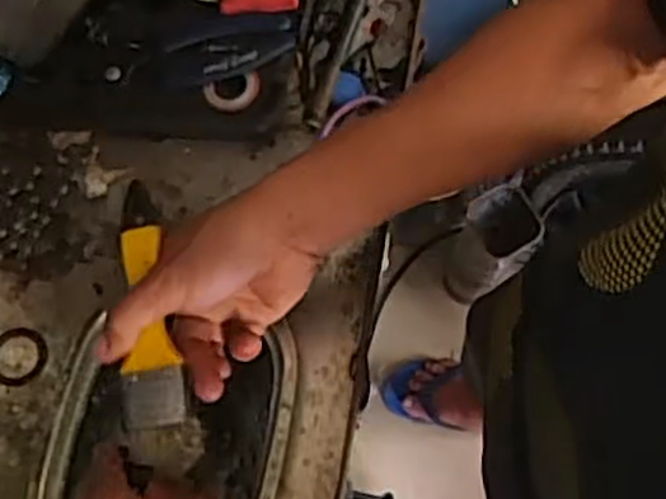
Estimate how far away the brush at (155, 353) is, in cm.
50.1
